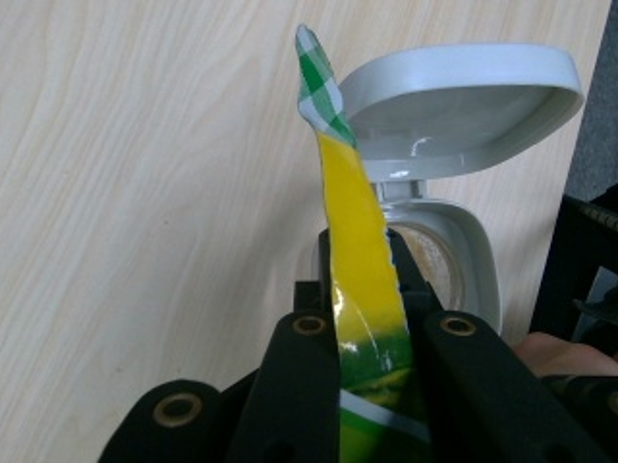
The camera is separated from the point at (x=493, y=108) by 13.7 cm.
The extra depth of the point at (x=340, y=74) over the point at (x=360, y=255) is 21.1 cm.
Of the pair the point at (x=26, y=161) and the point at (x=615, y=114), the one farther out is the point at (x=615, y=114).
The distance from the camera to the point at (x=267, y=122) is 28.0 cm.
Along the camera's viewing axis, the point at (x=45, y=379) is 24.8 cm out.
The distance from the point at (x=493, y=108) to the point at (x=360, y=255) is 8.9 cm.
